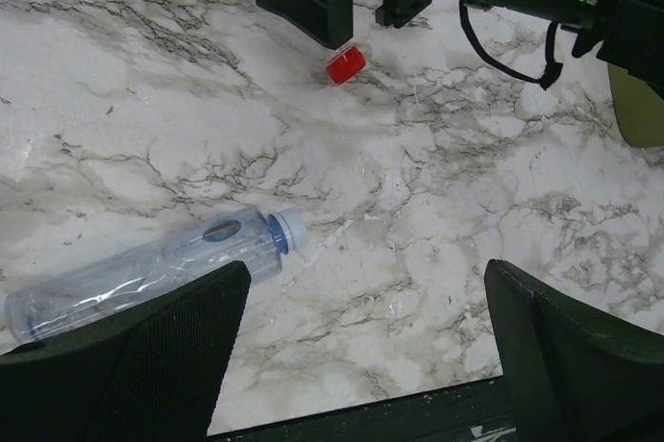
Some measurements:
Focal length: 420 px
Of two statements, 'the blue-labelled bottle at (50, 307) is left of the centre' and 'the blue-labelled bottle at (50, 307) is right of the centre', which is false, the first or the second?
The second

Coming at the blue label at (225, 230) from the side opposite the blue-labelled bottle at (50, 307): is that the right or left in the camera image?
Right

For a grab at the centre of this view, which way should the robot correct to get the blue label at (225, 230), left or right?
Left

